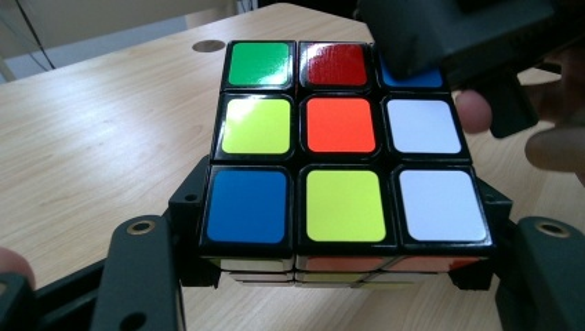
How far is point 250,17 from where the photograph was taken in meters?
0.546

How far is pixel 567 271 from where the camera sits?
0.180 ft

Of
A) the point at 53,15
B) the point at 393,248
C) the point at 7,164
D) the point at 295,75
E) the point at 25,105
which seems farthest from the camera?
the point at 53,15

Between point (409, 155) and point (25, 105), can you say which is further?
point (25, 105)

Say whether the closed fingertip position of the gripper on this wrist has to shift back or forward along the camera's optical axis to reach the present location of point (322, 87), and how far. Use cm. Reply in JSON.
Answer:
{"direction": "back", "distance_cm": 3.0}

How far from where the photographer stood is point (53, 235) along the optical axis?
0.202 m

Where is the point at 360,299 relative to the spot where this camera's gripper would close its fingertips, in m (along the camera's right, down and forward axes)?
(0.030, 0.070, 0.058)

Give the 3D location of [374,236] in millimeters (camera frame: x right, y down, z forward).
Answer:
(18, 15, 65)

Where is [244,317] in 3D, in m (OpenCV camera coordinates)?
(-0.026, 0.084, 0.164)

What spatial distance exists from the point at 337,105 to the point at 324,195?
1.00 inches

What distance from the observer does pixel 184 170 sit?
249mm

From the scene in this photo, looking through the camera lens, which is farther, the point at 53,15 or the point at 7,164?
the point at 53,15

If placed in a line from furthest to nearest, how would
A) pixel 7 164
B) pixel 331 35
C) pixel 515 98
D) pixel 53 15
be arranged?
pixel 53 15
pixel 331 35
pixel 7 164
pixel 515 98

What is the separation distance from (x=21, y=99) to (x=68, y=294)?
383 millimetres

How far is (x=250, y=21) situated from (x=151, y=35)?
4.370 ft

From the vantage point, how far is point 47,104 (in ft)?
1.066

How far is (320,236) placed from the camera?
0.065 metres

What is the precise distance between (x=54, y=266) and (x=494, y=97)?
26.2cm

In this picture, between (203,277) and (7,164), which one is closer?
(203,277)

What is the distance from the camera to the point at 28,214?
0.214m

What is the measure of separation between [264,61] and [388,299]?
15.0 cm

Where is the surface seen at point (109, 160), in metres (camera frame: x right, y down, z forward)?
(-0.158, -0.004, 0.257)

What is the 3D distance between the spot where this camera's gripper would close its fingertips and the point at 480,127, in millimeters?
81

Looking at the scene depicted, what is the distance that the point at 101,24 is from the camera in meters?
1.364

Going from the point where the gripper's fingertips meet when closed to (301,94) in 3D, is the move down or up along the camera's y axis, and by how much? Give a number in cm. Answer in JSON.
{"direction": "up", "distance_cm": 2.7}

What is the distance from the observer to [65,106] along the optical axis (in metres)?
0.320

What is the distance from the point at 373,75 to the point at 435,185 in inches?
1.40
